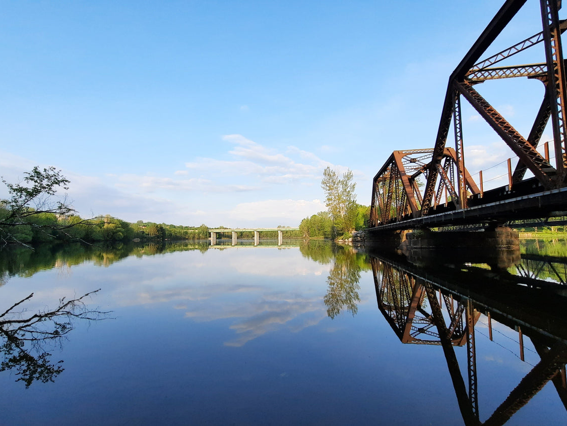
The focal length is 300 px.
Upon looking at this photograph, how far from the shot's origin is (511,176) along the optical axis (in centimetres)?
1605

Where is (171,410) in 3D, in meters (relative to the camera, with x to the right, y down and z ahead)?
(-1.48, 2.59, 3.90)

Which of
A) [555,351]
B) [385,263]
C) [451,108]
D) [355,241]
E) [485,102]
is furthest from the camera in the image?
[355,241]

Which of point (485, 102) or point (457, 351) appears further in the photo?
point (485, 102)

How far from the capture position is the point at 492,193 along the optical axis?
54.2 feet

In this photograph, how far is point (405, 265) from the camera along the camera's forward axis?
2063 centimetres

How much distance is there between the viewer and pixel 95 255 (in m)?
35.8

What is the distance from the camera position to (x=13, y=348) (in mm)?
6304

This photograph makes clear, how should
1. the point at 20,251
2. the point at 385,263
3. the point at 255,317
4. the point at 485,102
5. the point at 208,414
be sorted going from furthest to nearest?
the point at 20,251 → the point at 385,263 → the point at 485,102 → the point at 255,317 → the point at 208,414

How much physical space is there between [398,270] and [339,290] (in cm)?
693

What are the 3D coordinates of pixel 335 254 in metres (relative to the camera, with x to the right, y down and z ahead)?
(5.85, 4.74, 34.23)

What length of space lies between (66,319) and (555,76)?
16.1 meters

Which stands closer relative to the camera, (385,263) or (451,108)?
(451,108)

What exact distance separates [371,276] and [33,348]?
1435 centimetres

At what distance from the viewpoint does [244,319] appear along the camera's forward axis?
8525 mm

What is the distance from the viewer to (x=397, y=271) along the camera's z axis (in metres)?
17.7

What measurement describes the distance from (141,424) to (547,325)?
9036 mm

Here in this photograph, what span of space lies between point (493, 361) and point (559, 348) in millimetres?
1531

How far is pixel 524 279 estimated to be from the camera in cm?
1450

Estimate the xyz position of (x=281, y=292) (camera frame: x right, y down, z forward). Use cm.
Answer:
(-9, 331, 1249)

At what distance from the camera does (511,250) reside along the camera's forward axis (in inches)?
1076

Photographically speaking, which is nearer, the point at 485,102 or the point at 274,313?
the point at 274,313

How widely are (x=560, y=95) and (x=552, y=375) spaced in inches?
326
